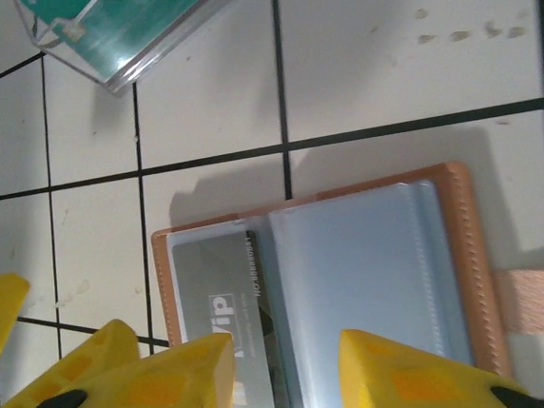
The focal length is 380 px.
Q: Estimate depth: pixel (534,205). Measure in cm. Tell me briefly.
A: The estimated depth of pixel (534,205) from the camera is 12.3 cm.
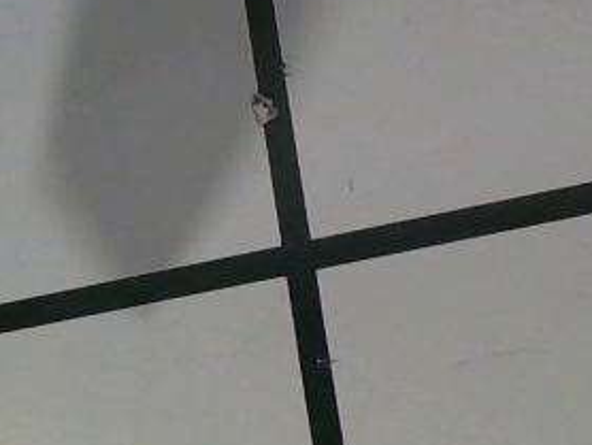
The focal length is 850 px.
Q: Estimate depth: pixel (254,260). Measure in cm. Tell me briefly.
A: The estimated depth of pixel (254,260) from the camera is 11.3 cm.
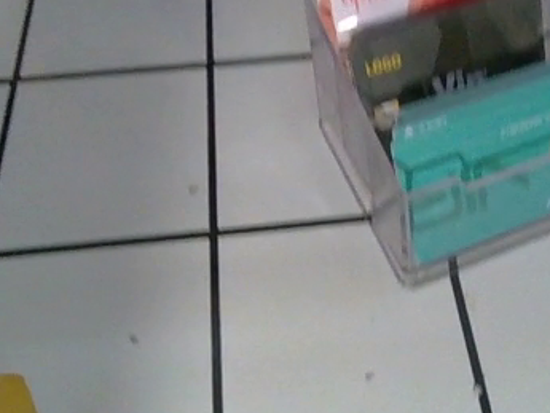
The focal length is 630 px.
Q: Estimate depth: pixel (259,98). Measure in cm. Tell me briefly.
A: The estimated depth of pixel (259,98) from the camera is 31.6 cm.
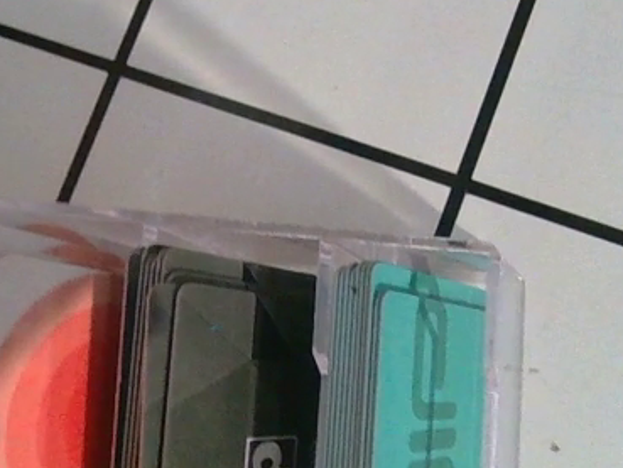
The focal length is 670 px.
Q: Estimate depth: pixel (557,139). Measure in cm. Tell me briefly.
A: The estimated depth of pixel (557,139) from the camera is 18.5 cm.
